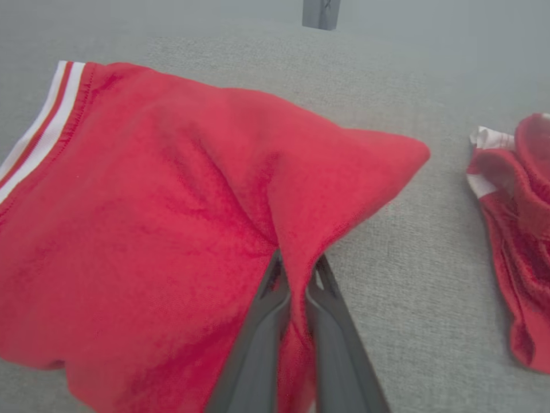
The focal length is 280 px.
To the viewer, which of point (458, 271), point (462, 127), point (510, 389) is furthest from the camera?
point (462, 127)

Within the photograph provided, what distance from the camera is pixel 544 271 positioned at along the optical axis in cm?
13.7

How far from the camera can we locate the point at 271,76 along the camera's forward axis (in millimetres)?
245

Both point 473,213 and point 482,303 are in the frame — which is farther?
point 473,213

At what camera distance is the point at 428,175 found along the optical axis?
0.200m

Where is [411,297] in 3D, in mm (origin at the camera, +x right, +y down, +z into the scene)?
(77, 51, 152)

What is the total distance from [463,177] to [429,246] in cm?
6.7

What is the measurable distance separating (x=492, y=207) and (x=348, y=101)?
0.131m

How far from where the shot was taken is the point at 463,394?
0.124m

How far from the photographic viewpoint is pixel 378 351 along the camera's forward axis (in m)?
0.136

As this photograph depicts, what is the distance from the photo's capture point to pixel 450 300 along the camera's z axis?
0.150 m

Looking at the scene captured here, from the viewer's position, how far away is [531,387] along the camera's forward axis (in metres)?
0.124

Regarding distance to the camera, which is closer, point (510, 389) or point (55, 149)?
point (510, 389)

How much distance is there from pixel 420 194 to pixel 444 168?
0.106 feet

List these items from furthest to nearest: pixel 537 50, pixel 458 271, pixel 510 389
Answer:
pixel 537 50 > pixel 458 271 > pixel 510 389

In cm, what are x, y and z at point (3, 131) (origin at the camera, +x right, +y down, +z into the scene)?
(-20.0, -5.5, 21.8)

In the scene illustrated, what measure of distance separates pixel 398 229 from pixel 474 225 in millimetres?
51

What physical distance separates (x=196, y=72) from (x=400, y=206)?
198mm

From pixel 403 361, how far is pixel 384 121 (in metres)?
0.170

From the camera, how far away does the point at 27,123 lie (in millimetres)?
221

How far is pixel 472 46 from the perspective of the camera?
0.522 meters

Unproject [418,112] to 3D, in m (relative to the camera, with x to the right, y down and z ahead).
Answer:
(0.115, -0.076, 0.226)

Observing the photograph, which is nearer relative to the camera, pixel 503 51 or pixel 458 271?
pixel 458 271
